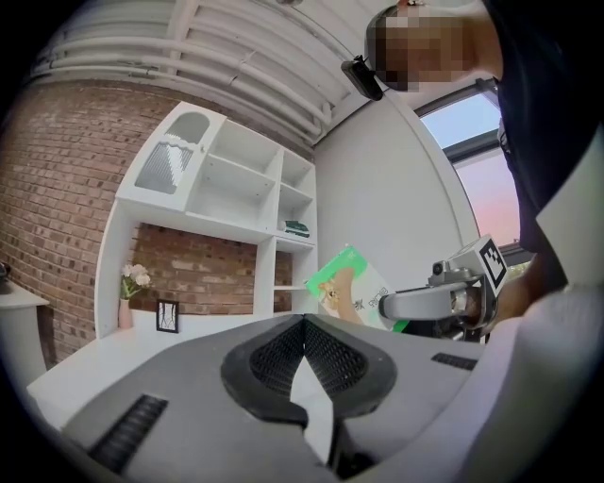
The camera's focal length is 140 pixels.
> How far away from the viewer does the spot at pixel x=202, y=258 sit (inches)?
Looks like 28.6 in.
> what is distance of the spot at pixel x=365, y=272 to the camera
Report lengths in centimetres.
Roughly 15.3 cm from the viewpoint.
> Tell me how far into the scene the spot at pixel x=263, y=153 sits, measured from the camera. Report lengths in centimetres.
Depth: 93.1 cm.
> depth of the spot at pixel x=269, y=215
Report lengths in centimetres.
I'd estimate 77.3 cm.
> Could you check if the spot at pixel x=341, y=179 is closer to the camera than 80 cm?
no
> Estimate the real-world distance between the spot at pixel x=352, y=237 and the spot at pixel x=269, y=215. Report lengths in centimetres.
The distance is about 65.6 cm.
